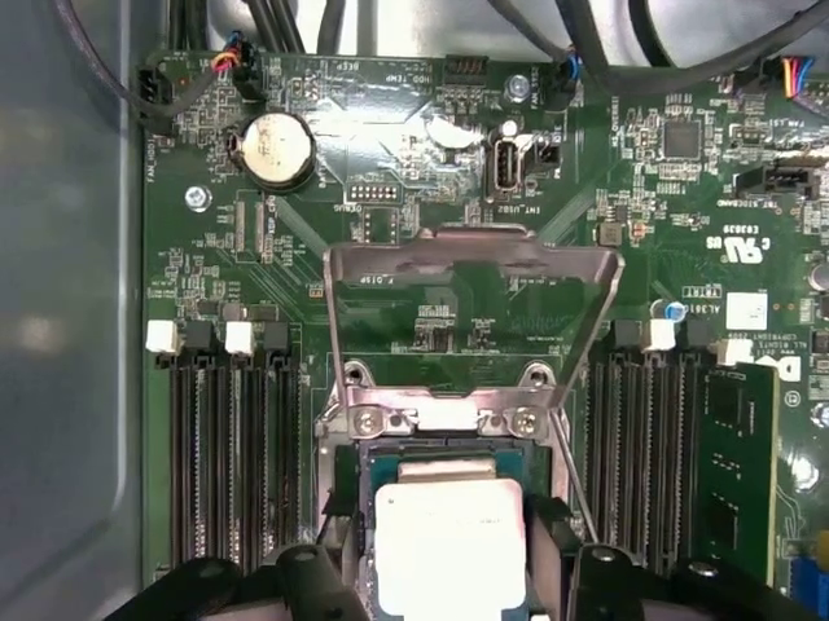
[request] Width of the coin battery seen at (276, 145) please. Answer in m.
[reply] Around 0.02 metres across.
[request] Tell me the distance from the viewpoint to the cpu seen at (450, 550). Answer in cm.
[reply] About 14 centimetres from the camera.
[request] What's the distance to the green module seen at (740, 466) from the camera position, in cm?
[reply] It's 14 centimetres away.
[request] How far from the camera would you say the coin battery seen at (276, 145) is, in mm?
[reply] The coin battery seen at (276, 145) sits about 148 millimetres away.
